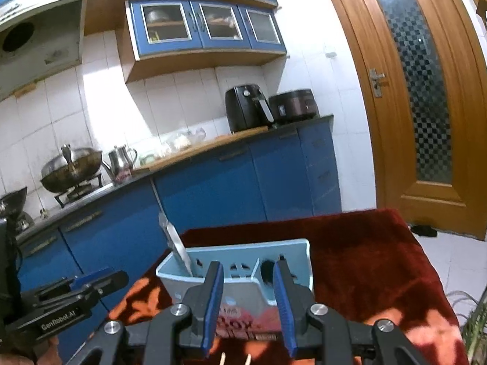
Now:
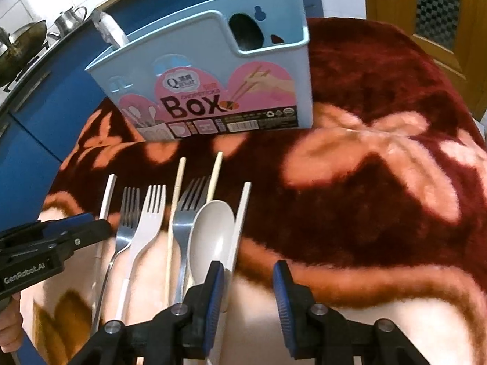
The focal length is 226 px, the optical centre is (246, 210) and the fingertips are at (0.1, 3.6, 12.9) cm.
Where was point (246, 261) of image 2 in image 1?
out of view
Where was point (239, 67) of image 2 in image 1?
[267, 310]
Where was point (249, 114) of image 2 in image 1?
[270, 332]
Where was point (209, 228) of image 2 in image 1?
out of view
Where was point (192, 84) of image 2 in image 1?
[235, 313]
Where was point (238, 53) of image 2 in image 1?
[267, 303]
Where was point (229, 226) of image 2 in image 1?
out of view
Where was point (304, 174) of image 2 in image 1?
out of view
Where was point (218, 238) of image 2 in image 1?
out of view
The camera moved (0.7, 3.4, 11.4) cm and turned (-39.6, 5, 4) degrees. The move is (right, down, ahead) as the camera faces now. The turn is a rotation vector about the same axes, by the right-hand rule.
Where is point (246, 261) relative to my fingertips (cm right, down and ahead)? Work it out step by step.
In image 1: out of view, so can't triangulate
Depth by eye ≈ 13.5 cm
Right of the camera = (x - centre x) · depth / focal length = (246 - 246) · 13.5 / 226 = 0.0 cm
Down from the camera = (y - centre y) · depth / focal length = (261 - 210) · 13.5 / 226 = 3.0 cm
Offset = (right, down, depth) - fingertips = (0.0, 3.0, 13.5) - (0.1, 3.6, 12.9) = (-0.1, -0.6, 0.6) cm
Would the fingertips close on that exact spot? maybe
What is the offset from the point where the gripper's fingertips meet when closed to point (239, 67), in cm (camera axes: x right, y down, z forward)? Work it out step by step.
In image 1: (267, 310)
Lens distortion: too large to triangulate
Depth by eye ≈ 13.1 cm
Right of the camera ≈ -0.5 cm
Down from the camera ≈ -9.7 cm
Offset = (right, down, depth) - fingertips = (-0.5, -9.7, 13.1) - (0.1, 3.6, 12.9) = (-0.6, -13.3, 0.2) cm
Would the fingertips close on that exact spot? no
